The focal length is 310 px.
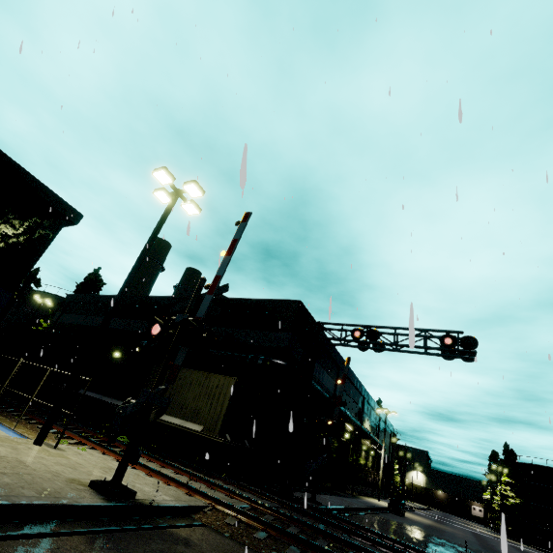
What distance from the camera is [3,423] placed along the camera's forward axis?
10.1 metres

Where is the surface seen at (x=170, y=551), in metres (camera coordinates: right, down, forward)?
(-1.77, 4.59, 5.00)

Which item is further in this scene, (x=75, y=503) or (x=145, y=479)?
(x=145, y=479)

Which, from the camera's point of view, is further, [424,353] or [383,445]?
[383,445]

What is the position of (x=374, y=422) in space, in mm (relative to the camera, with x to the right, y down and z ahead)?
(13502, 20294, 42584)

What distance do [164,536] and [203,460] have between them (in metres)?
8.38

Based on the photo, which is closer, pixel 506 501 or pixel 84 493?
pixel 84 493

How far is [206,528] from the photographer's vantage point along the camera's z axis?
22.3ft

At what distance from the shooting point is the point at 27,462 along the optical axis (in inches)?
250

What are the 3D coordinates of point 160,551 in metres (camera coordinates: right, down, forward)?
(-1.88, 4.49, 4.88)

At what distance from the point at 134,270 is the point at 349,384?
27177mm

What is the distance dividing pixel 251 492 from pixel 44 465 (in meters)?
7.70

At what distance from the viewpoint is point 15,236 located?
16.3 m

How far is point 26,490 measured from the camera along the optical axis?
4811 mm

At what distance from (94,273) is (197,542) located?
1684 inches

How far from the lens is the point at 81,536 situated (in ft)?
14.9

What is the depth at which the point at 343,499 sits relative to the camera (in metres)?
22.7

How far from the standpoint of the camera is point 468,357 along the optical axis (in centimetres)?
1462

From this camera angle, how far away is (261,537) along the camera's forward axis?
6676 millimetres

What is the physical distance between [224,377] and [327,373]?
45.4ft

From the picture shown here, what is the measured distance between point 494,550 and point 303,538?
1084 inches

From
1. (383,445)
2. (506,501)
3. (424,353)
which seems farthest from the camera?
(506,501)

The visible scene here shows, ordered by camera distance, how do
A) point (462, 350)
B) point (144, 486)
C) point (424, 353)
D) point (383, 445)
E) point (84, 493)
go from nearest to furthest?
point (84, 493) → point (144, 486) → point (462, 350) → point (424, 353) → point (383, 445)
